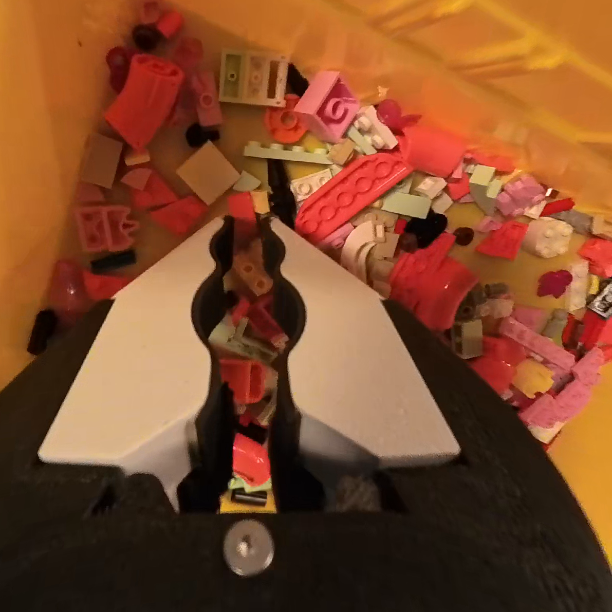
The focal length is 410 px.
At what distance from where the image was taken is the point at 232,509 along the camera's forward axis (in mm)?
201

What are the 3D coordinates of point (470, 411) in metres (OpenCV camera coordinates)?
(0.027, 0.017, 0.078)

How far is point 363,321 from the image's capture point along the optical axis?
0.09 m

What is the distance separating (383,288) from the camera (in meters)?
0.17

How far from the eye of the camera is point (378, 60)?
10.9 centimetres

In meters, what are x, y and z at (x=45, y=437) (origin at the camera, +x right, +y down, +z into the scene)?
(-0.042, 0.021, 0.064)

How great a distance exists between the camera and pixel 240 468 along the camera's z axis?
18.3 cm

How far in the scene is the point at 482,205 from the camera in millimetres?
171

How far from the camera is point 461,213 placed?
0.575ft

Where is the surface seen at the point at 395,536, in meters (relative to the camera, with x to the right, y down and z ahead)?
(0.010, 0.028, 0.056)

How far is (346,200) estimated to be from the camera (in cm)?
14.8

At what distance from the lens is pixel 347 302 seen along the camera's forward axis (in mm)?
98
